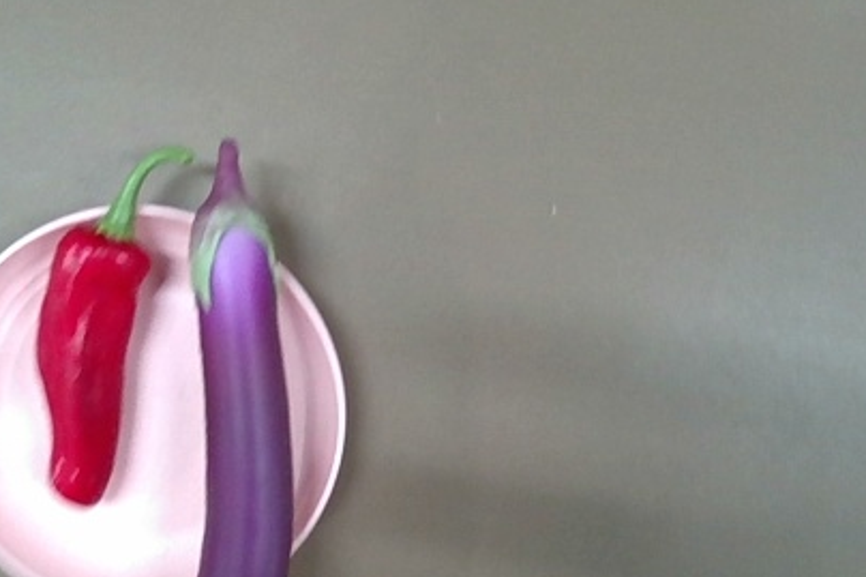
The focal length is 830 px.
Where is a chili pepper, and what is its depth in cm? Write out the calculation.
Location: (97, 271)
Opposite edges: (51, 486), (131, 174)
Span in pixels = sqrt((131 - 51)^2 + (486 - 174)^2) = 322 px
True span: about 15.3 cm
Depth = focal length * true span / span in pixels = 830 * 15.3 / 322 = 39.4 cm
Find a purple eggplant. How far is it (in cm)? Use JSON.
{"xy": [245, 554], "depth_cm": 35.6}
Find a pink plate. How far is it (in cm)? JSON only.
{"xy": [123, 556], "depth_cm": 41.9}
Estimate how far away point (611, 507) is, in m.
0.429
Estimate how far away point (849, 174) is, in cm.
41.5
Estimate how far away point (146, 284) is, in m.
0.409
